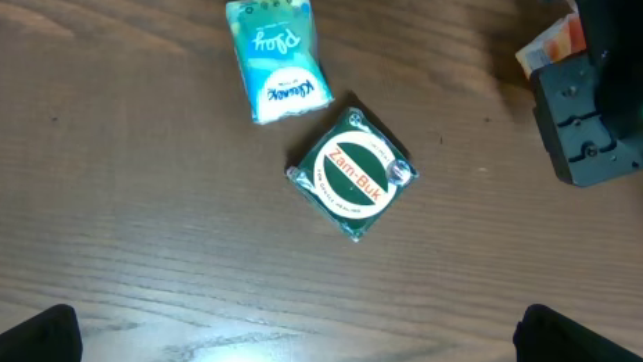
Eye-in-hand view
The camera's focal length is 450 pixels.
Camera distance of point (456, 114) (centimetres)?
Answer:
32.9 cm
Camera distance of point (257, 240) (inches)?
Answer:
12.0 in
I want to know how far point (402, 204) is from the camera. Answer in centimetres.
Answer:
32.3 cm
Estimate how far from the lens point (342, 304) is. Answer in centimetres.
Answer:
31.7 cm
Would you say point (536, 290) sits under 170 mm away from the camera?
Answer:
No
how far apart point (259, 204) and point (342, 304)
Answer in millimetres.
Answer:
91 mm
